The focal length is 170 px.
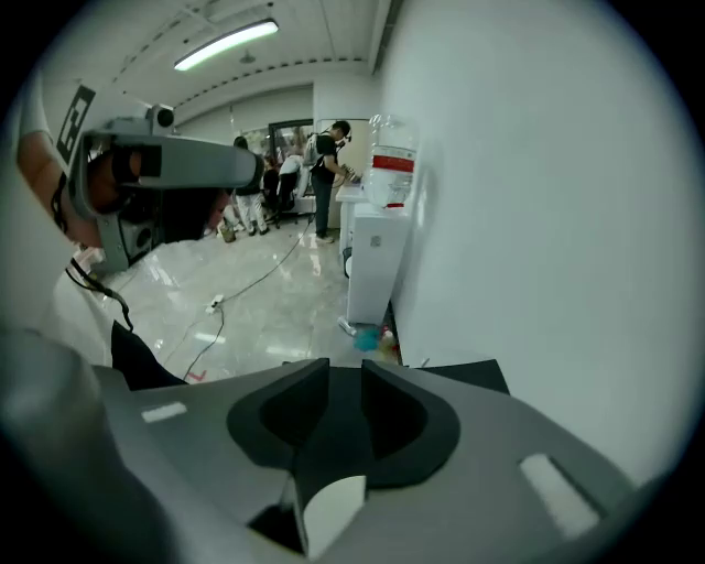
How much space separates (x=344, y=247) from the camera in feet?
5.923

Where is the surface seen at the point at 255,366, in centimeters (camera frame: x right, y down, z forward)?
(-62.6, 56.3, 92.2)

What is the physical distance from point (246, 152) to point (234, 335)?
1.359 meters

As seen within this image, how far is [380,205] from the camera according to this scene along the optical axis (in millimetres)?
811

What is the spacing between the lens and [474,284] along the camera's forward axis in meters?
0.437

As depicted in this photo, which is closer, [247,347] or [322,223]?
[247,347]

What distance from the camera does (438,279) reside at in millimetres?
647

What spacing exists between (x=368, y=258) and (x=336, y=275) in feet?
2.713

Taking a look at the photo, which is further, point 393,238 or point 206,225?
point 393,238

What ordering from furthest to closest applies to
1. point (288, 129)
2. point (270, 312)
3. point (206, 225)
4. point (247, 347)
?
point (288, 129) → point (270, 312) → point (247, 347) → point (206, 225)

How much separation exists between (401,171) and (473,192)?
1.269ft

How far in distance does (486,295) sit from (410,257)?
2.004 feet

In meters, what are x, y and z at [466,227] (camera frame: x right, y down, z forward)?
(0.378, -0.172, 0.471)

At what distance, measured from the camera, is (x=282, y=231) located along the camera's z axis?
2.387 m

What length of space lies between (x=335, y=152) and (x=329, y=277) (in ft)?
4.759

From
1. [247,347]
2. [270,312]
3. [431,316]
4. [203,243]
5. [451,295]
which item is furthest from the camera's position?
[203,243]

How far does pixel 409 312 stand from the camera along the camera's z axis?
955 millimetres

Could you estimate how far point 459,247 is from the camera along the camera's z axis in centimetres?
51.1

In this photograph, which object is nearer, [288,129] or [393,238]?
[393,238]

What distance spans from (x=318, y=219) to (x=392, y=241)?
4.973ft

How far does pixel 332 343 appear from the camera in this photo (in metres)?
1.132

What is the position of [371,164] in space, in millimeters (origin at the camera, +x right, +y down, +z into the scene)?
(96, -547, 697)

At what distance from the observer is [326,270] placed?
1.762 metres
